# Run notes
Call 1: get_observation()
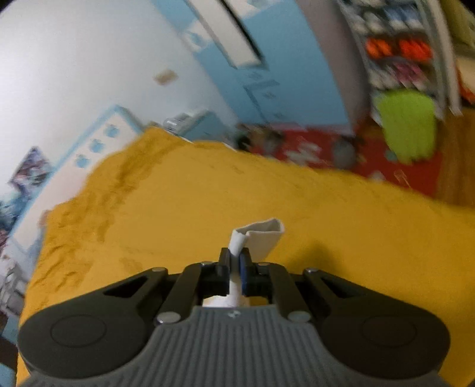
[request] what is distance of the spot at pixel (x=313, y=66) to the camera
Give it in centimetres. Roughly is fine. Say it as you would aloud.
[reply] Ninety-seven centimetres.
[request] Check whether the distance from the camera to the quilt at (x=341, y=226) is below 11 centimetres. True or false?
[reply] False.
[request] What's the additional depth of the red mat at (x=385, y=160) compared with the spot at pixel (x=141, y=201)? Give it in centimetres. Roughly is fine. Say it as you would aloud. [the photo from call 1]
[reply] Twenty-four centimetres.
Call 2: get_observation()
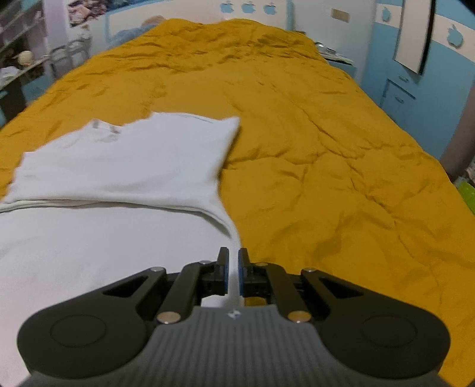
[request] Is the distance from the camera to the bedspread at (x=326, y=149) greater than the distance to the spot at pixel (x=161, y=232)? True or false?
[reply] True.
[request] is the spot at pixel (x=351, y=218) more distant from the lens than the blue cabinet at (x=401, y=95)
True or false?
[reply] False.
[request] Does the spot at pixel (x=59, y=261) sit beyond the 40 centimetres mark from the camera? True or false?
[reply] False.
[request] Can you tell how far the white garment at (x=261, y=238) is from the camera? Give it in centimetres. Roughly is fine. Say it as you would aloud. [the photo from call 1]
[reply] Fourteen centimetres.
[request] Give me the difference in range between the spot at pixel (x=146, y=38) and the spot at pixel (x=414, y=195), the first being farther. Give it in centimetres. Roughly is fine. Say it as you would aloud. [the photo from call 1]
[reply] One hundred fourteen centimetres.
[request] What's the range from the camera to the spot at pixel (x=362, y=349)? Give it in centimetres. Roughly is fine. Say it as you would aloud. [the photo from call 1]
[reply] Four centimetres.
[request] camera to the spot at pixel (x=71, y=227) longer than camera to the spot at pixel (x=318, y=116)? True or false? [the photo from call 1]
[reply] False.
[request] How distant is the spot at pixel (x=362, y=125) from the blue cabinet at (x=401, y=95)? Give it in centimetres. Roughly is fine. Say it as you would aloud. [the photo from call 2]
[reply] One hundred thirty-nine centimetres.
